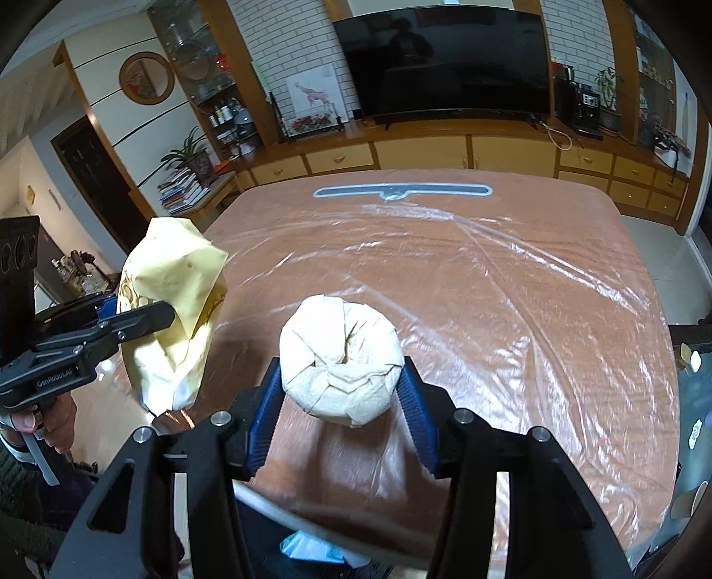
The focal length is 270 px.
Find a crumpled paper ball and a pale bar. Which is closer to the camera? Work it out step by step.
Crumpled paper ball: pixel (342, 359), depth ≈ 11.0 cm
Pale bar: pixel (284, 511), depth ≈ 13.8 cm
Compare the depths: 11.0 < 13.8
Answer: crumpled paper ball
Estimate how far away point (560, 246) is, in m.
0.22
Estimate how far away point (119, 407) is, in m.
0.25
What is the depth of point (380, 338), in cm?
11.6
